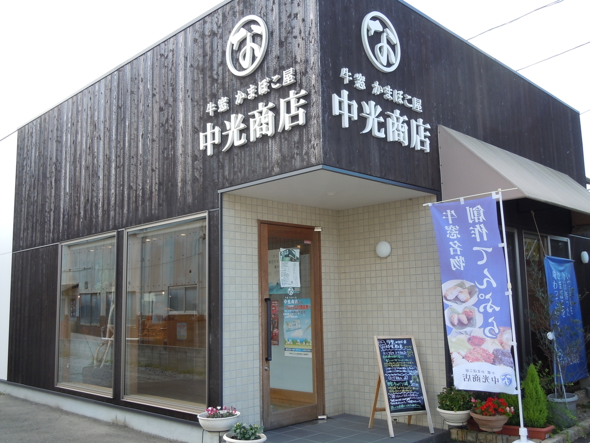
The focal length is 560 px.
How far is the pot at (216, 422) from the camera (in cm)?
472.0
